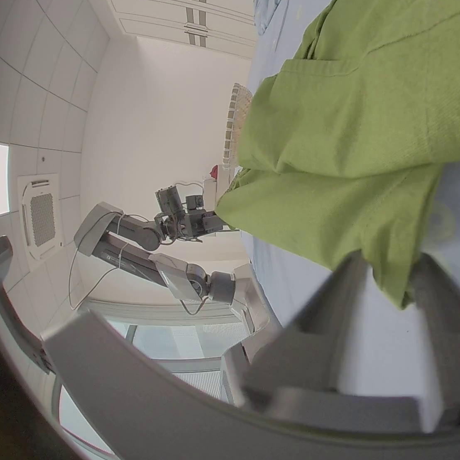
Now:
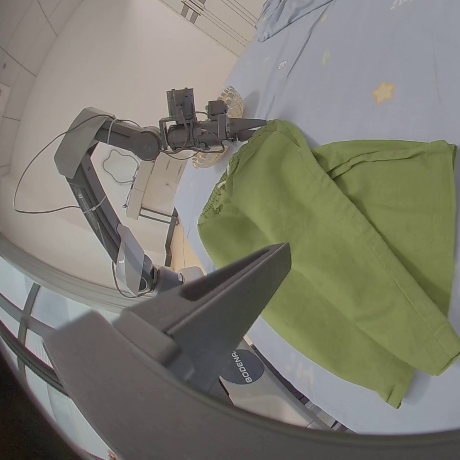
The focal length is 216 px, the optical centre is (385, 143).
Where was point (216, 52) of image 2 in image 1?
[236, 64]
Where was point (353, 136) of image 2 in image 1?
hidden
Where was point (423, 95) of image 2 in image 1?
out of view
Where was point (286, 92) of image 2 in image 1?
[276, 65]
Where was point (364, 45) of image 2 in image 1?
out of view
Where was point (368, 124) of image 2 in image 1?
hidden
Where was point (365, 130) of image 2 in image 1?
hidden
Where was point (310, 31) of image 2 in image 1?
out of view
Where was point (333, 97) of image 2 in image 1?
hidden
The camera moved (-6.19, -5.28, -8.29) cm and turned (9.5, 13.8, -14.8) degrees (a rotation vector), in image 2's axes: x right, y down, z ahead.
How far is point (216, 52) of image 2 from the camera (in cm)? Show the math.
In image 1: (236, 64)
Lens distortion: too large to triangulate
Depth ≈ 195.8 cm
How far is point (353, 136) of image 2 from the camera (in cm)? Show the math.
In image 1: hidden, so can't triangulate
Depth ≈ 29.4 cm
